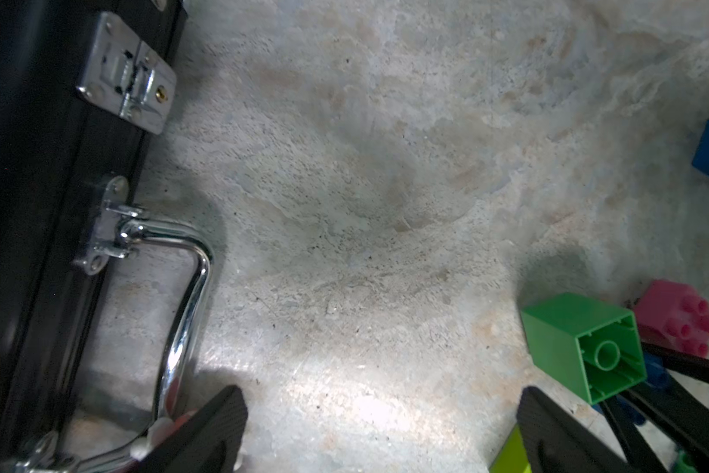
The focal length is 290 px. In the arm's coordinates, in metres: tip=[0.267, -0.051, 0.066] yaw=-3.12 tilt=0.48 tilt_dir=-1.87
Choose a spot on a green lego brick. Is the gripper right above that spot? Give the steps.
Green lego brick: pixel (582, 335)
Where the gripper would land: (363, 329)
Error right in the picture ≈ 0.094 m
Error up in the picture ≈ 0.005 m (measured parallel to the ground, though from here the point appears below the landing spot)
Picture right, in the arm's axes = (cos(yaw), sin(yaw)) = (cos(-3.12), sin(-3.12)) = (-1.000, -0.022)
Picture up, in the arm's axes = (-sin(yaw), cos(yaw)) = (0.022, -1.000)
Move = error right * picture right + error up * picture up = 0.094 * (-1.000, -0.022) + 0.005 * (0.022, -1.000) = (-0.094, -0.007) m
Goal = tip + move = (0.267, -0.051) + (-0.094, -0.007) = (0.173, -0.058) m
Length of the move = sqrt((-0.094)^2 + (-0.007)^2) = 0.094 m
Lined up (within 0.02 m)? 0.094 >= 0.02, so no
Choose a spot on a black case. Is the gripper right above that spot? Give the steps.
Black case: pixel (49, 143)
Where the gripper would land: (363, 329)
Error right in the picture ≈ -0.096 m
Error up in the picture ≈ 0.075 m
Picture right, in the arm's axes = (cos(yaw), sin(yaw)) = (cos(-3.12), sin(-3.12)) = (-1.000, -0.022)
Picture up, in the arm's axes = (-sin(yaw), cos(yaw)) = (0.022, -1.000)
Move = error right * picture right + error up * picture up = -0.096 * (-1.000, -0.022) + 0.075 * (0.022, -1.000) = (0.098, -0.073) m
Goal = tip + move = (0.267, -0.051) + (0.098, -0.073) = (0.365, -0.124) m
Length of the move = sqrt(0.098^2 + (-0.073)^2) = 0.122 m
Lined up (within 0.02 m)? 0.122 >= 0.02, so no
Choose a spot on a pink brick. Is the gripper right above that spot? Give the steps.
Pink brick: pixel (677, 321)
Where the gripper would land: (363, 329)
Error right in the picture ≈ 0.177 m
Error up in the picture ≈ 0.000 m
Picture right, in the arm's axes = (cos(yaw), sin(yaw)) = (cos(-3.12), sin(-3.12)) = (-1.000, -0.022)
Picture up, in the arm's axes = (-sin(yaw), cos(yaw)) = (0.022, -1.000)
Move = error right * picture right + error up * picture up = 0.177 * (-1.000, -0.022) + 0.000 * (0.022, -1.000) = (-0.177, -0.004) m
Goal = tip + move = (0.267, -0.051) + (-0.177, -0.004) = (0.090, -0.055) m
Length of the move = sqrt((-0.177)^2 + (-0.004)^2) = 0.177 m
Lined up (within 0.02 m)? 0.177 >= 0.02, so no
